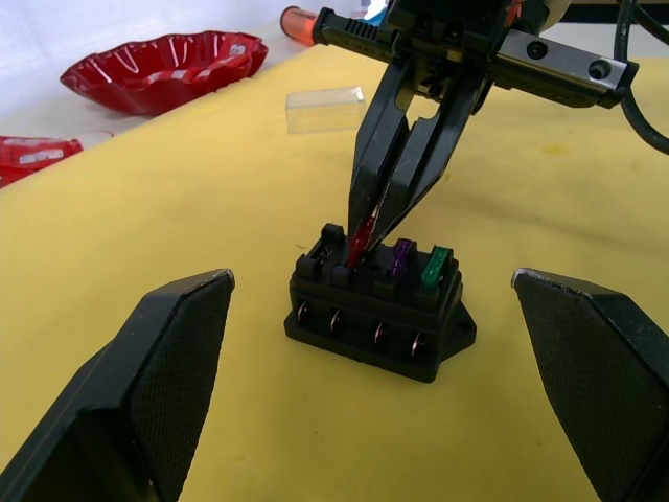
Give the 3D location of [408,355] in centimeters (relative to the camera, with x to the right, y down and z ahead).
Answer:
(2.9, 4.1, 15.4)

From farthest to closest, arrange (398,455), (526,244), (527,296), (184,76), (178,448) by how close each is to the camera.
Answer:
1. (184,76)
2. (526,244)
3. (398,455)
4. (527,296)
5. (178,448)

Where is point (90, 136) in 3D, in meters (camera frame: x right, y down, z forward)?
(-0.244, -0.110, 0.414)

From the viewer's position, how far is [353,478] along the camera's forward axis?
4.99 inches

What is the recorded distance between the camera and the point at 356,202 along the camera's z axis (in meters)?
0.163

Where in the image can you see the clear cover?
(326,110)

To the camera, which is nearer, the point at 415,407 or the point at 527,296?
the point at 527,296

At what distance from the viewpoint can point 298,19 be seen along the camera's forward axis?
0.628 m

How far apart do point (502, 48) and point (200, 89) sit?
1.228 ft

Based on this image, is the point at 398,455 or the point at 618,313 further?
the point at 398,455

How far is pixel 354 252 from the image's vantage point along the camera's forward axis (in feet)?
0.540

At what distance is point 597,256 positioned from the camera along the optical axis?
0.196 metres

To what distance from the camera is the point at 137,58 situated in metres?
0.541

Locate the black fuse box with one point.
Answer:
[378, 310]

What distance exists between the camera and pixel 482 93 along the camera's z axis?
0.153m

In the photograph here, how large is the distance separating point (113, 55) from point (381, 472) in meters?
0.584

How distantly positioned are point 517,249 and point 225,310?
162 millimetres

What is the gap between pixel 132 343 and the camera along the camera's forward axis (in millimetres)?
63

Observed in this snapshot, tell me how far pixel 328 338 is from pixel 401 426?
0.043 metres
